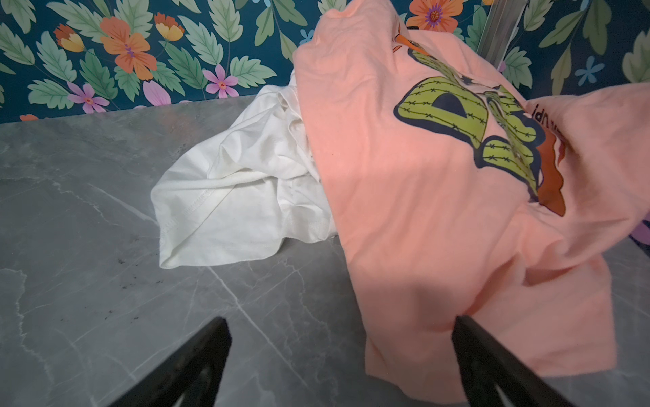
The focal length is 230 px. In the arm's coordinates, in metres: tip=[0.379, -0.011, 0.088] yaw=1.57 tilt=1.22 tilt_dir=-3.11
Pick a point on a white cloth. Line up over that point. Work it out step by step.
White cloth: pixel (238, 197)
Going straight down, the gripper lands at: (348, 362)
Offset right in the image ~ -0.112 m
Offset up in the image ~ 0.140 m
Image right, in the arm's axes = (cos(yaw), sin(yaw)) = (cos(1.57), sin(1.57)) = (0.001, 1.000)
Image up, in the arm's axes = (-sin(yaw), cos(yaw)) = (-1.000, 0.001)
Move = offset right * image right + offset up * image up = -0.112 * (0.001, 1.000) + 0.140 * (-1.000, 0.001) = (-0.140, -0.112) m
Goal = tip + move = (0.379, -0.011) + (-0.140, -0.112) = (0.239, -0.123) m
Distance to move = sqrt((-0.140)**2 + (-0.112)**2) = 0.179 m
Already lined up (within 0.02 m)? 0.179 >= 0.02, so no
